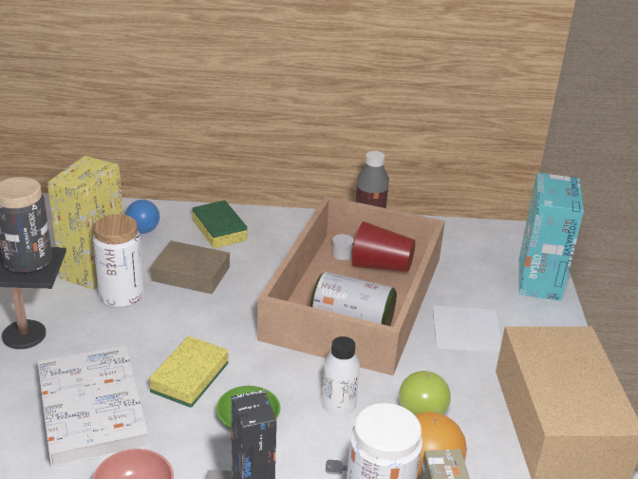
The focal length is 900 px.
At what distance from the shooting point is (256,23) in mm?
1611

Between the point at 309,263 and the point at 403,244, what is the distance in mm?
156

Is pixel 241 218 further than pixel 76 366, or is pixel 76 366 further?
pixel 241 218

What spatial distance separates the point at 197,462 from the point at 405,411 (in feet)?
0.92

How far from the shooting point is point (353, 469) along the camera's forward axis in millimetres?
959

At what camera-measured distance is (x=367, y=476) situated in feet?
3.10

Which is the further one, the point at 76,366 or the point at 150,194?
the point at 150,194

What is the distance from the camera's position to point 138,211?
1461 mm

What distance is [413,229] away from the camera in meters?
1.45

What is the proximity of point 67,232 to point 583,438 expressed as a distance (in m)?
0.77

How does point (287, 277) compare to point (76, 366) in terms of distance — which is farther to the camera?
point (287, 277)

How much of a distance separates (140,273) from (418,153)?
65.5 cm

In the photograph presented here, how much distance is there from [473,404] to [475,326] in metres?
0.16

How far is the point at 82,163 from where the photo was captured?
1334mm

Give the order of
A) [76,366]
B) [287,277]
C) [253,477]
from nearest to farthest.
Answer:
[253,477] < [76,366] < [287,277]

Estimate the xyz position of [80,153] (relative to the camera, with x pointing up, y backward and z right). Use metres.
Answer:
(0.169, -1.768, -0.471)

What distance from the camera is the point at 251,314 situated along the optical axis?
1333 mm

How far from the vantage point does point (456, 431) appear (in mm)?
1055

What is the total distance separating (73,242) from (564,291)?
29.77 inches

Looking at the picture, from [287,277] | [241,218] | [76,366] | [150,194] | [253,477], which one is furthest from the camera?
[150,194]

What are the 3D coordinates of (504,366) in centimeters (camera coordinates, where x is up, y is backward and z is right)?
(-16.9, -120.8, 24.7)

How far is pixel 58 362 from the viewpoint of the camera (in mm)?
1188

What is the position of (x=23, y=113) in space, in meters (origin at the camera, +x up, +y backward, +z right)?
(0.242, -1.724, -0.569)
